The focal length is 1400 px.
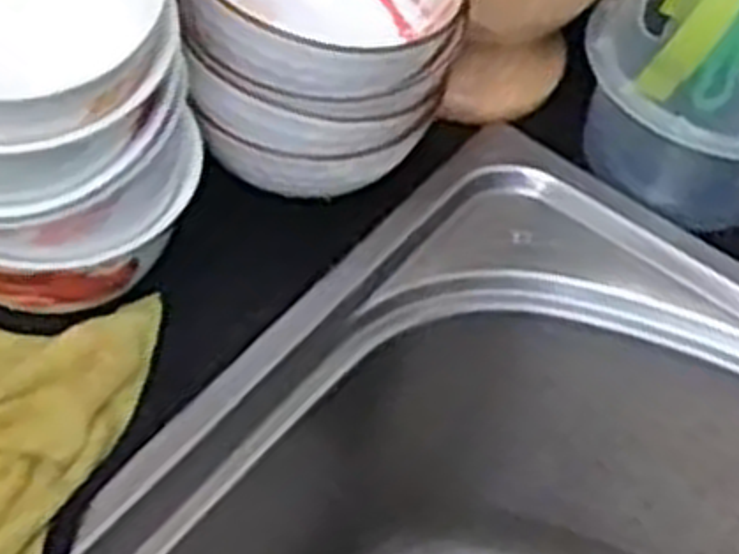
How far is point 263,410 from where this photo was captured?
0.53 m

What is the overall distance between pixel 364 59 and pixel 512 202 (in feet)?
0.39

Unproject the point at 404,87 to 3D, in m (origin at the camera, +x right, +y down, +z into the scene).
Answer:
(0.013, -0.072, 0.535)

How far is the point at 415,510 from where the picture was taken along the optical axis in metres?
0.65

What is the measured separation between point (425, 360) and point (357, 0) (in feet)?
0.50

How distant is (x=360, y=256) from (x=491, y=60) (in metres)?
0.13

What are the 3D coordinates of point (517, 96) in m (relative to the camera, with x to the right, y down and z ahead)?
(0.068, -0.084, 0.653)

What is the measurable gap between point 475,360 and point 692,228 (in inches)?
4.68

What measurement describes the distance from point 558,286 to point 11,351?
23.3 centimetres

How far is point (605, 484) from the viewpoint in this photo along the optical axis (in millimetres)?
654

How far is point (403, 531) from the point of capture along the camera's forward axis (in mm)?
652

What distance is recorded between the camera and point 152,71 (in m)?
0.46

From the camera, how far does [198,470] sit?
51.1 centimetres

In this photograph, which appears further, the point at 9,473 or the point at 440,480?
the point at 440,480

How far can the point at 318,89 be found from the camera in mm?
522

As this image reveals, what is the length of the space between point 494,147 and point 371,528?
0.18 metres

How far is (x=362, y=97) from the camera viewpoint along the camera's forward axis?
529 mm

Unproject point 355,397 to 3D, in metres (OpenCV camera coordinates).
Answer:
(-0.006, 0.050, 0.573)

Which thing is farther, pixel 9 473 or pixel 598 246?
pixel 598 246

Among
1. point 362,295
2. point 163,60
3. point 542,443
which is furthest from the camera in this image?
point 542,443

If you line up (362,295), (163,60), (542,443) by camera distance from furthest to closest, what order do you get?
(542,443) > (362,295) > (163,60)

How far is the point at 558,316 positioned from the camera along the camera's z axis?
0.60 meters

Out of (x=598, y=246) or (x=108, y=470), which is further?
(x=598, y=246)
